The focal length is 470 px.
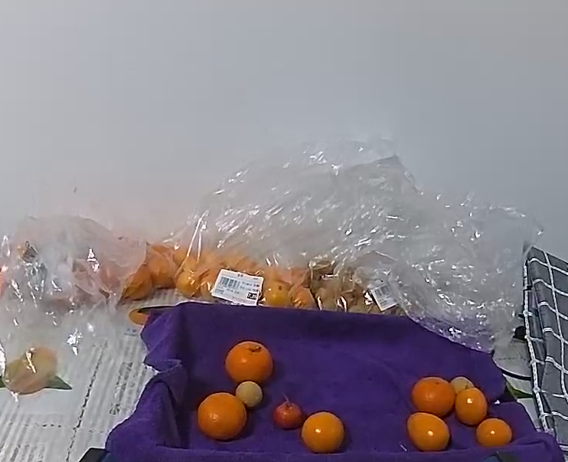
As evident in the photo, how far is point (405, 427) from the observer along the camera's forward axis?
1.270ft

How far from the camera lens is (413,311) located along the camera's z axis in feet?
1.69

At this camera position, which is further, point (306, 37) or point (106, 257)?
point (306, 37)

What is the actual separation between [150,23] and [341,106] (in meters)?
0.28

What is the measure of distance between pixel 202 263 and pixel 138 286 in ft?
0.27

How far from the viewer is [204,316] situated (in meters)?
0.48

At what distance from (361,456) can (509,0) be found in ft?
2.07

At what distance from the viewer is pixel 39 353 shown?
410 mm

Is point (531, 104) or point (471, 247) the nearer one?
point (471, 247)

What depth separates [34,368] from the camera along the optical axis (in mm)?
391

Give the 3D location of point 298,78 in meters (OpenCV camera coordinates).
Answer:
(0.018, -0.202, 0.599)

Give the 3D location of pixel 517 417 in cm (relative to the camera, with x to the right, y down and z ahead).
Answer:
(21.9, 16.6, 37.3)

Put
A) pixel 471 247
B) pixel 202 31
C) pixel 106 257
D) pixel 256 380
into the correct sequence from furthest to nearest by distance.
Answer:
pixel 202 31, pixel 106 257, pixel 471 247, pixel 256 380

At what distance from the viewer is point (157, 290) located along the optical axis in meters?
0.57

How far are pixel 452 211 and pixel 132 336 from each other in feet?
1.21

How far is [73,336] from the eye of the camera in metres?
0.45

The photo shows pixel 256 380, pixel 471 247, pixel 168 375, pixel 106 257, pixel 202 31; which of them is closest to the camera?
pixel 168 375

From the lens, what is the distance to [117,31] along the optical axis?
1.813 feet

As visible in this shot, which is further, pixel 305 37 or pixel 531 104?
pixel 531 104

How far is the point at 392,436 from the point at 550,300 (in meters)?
0.31

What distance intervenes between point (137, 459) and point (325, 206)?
0.40m

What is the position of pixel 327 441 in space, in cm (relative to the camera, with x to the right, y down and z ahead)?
(3.4, 16.4, 34.1)

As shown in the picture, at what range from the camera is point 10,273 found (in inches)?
17.20
